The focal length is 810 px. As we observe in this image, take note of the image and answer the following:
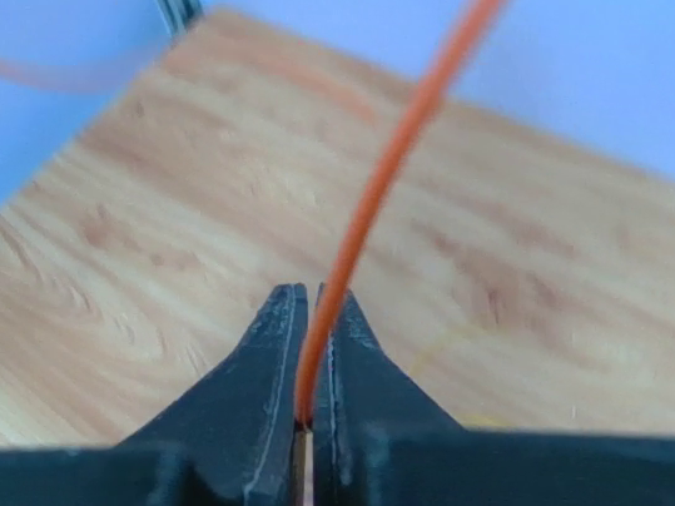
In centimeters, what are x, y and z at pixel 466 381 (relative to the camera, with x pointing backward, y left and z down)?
(-55.6, -8.7, 8.6)

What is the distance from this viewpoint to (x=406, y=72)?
2.357ft

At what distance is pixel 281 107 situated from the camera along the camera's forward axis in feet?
2.400

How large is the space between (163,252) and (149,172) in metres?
0.092

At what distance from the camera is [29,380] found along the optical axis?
61.7 centimetres

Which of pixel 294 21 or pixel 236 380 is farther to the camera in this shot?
pixel 294 21

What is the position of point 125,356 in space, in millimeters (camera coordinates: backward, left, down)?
(-613, 161, 78)

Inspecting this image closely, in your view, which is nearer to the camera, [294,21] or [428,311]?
[428,311]

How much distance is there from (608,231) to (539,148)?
0.306 feet

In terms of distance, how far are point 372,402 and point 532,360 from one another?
1.591 feet

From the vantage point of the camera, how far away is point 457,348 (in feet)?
1.870

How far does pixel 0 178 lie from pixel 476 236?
440 millimetres

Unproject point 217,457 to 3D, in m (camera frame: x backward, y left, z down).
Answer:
(-0.075, 0.011, 0.019)

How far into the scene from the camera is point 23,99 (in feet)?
2.463

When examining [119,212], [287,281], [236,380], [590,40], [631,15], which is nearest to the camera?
[236,380]

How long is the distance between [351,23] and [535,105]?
182 millimetres

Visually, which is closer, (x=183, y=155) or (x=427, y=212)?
(x=427, y=212)

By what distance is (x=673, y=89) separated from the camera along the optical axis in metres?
0.546

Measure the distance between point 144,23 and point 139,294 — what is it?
1.110ft

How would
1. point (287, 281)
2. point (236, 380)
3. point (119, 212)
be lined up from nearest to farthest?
point (236, 380), point (287, 281), point (119, 212)

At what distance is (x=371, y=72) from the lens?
73.6 centimetres

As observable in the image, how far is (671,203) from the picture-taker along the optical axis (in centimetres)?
60.5

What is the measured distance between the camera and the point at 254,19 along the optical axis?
807mm
